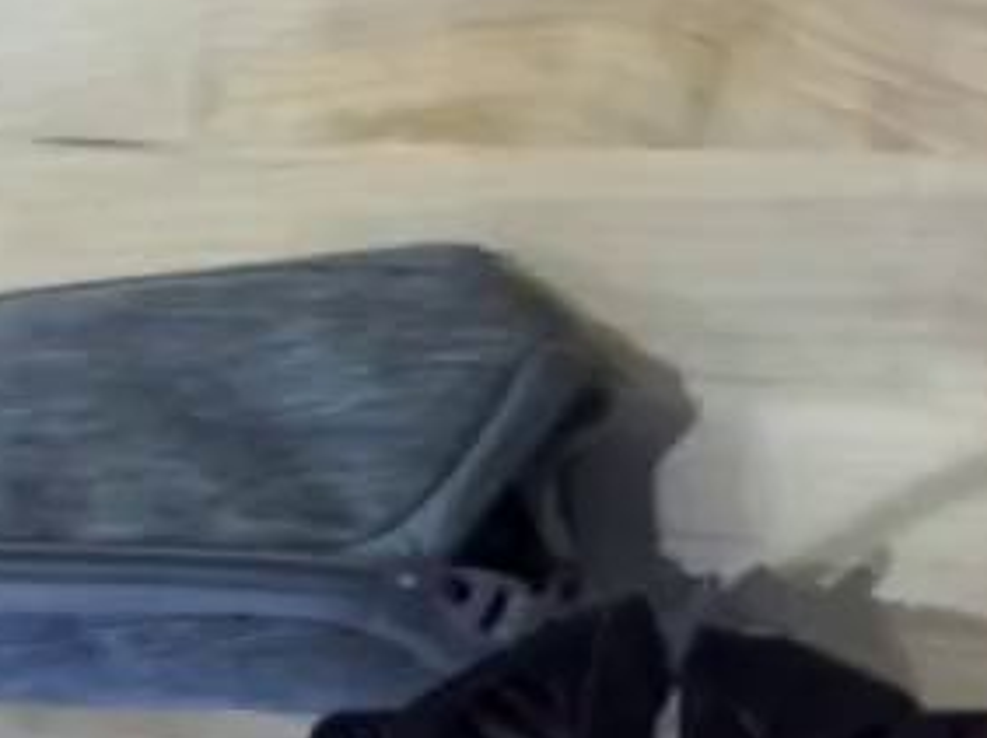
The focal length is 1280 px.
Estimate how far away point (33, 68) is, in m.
0.304
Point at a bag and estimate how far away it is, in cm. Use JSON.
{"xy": [145, 487], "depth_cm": 23.2}
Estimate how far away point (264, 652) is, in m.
0.233
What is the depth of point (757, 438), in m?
0.252
